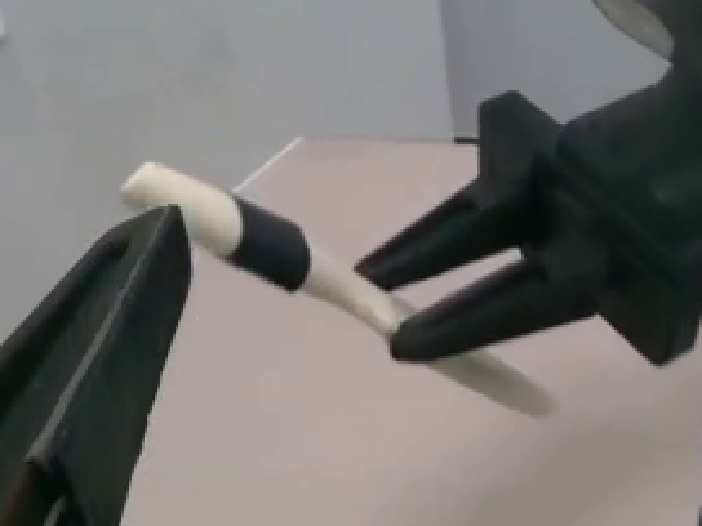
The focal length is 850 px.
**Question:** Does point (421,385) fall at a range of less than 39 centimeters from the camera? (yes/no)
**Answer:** No

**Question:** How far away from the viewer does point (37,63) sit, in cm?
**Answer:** 76.2 centimeters, roughly.

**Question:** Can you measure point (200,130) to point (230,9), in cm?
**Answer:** It's about 15.5 centimeters.

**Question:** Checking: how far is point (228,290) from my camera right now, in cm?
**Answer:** It's 91.9 centimeters away.

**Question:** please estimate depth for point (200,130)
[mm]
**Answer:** 998 millimeters or so.

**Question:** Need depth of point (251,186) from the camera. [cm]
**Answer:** About 110.1 centimeters from the camera.

